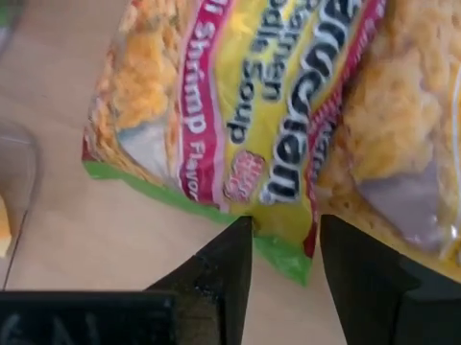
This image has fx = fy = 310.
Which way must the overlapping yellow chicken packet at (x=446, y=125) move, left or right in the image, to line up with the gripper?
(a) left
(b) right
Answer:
a
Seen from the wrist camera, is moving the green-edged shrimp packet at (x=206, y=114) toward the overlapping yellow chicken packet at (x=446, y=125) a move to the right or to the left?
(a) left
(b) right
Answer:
b
